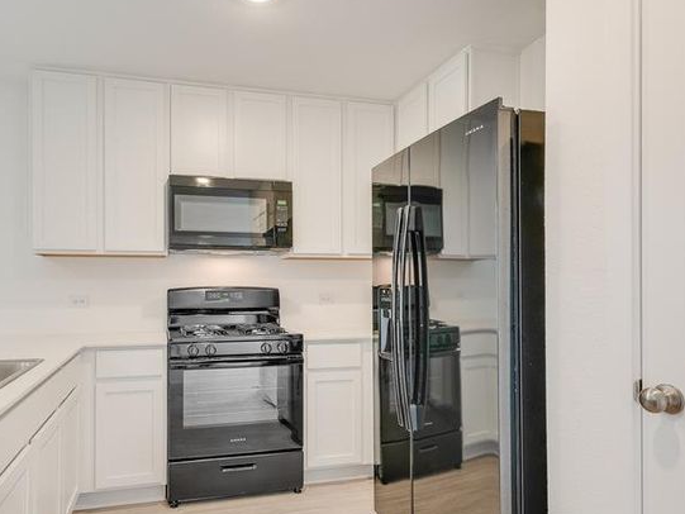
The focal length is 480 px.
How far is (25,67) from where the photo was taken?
2.63m

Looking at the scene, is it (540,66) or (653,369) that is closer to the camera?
(653,369)

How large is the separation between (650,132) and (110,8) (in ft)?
6.99

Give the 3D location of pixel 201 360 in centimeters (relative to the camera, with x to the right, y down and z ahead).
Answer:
(-80, 58, 259)

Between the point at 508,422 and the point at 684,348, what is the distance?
56cm

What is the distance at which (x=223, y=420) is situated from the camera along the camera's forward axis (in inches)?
104

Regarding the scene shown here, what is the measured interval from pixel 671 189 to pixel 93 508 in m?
2.92

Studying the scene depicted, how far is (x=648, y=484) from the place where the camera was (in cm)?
128

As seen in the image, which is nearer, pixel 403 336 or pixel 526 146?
pixel 526 146

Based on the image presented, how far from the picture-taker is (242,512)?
250 cm

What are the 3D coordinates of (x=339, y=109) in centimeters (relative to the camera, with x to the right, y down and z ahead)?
(-4, -98, 333)

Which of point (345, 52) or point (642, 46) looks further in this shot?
point (345, 52)

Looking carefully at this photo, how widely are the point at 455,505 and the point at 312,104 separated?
2.49 meters

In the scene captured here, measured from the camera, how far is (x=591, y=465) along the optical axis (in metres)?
1.41

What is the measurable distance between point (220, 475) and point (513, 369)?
1.81 metres

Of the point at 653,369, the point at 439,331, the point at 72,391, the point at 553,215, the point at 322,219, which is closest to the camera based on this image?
the point at 653,369

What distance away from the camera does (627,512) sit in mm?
1307

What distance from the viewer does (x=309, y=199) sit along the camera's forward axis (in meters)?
3.22

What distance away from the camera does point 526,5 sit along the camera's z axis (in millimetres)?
2337

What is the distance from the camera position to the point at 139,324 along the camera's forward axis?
3055mm

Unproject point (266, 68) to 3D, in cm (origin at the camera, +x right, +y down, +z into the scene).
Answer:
(-46, -108, 283)

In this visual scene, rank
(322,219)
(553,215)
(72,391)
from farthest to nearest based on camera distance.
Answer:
(322,219), (72,391), (553,215)

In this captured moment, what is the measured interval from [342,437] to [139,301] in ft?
5.20
